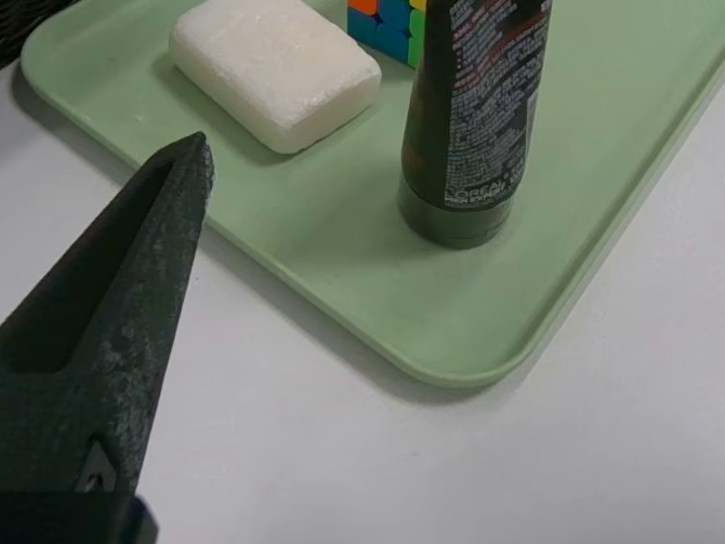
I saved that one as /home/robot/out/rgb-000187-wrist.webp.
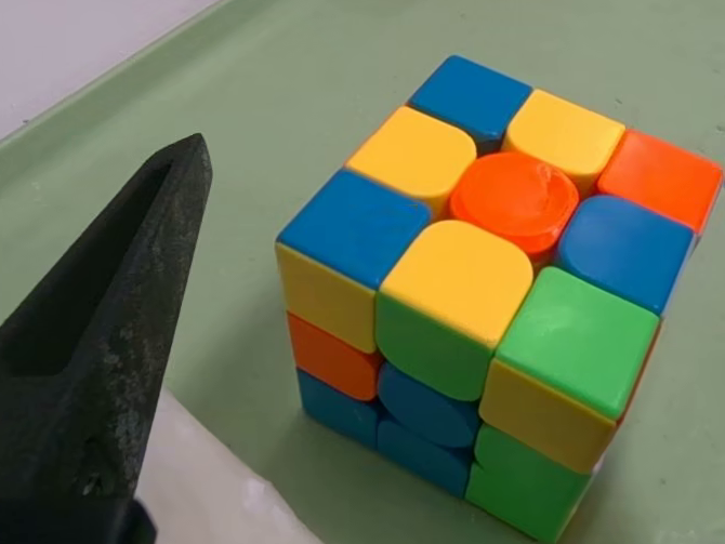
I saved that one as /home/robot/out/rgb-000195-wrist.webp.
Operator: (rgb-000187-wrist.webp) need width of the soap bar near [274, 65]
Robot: 3.4 in
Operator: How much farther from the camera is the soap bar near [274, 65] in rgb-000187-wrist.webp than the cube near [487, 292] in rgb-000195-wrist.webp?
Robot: 7.9 in
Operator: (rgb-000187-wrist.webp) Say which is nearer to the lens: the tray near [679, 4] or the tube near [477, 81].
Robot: the tube
